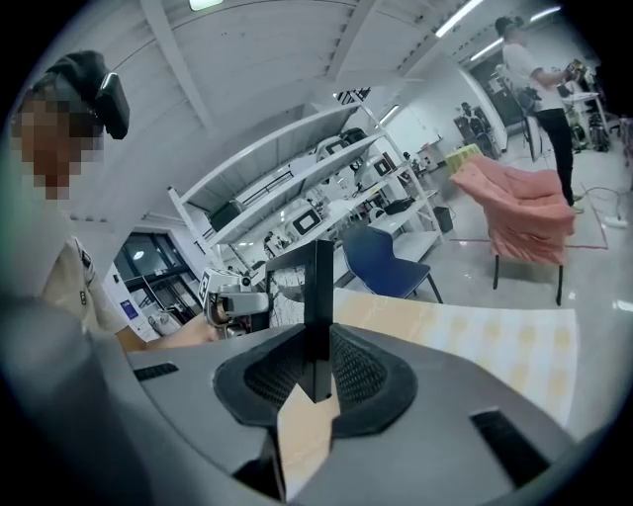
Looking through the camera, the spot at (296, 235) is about 130.9 cm away.
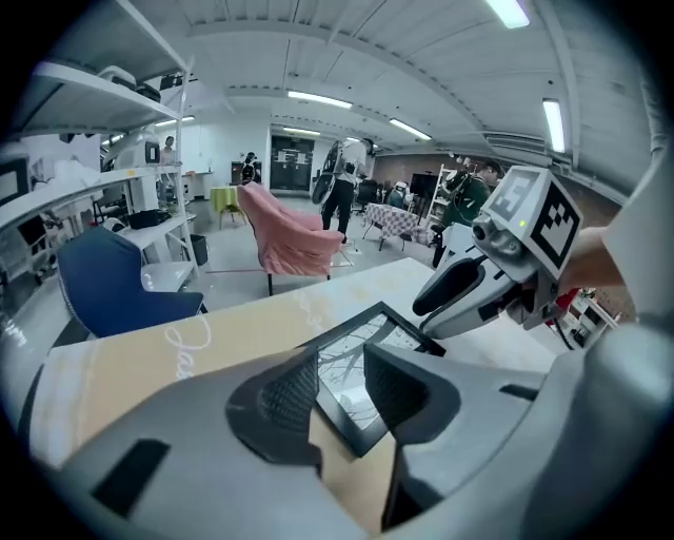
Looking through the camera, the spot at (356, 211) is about 518.8 cm away.
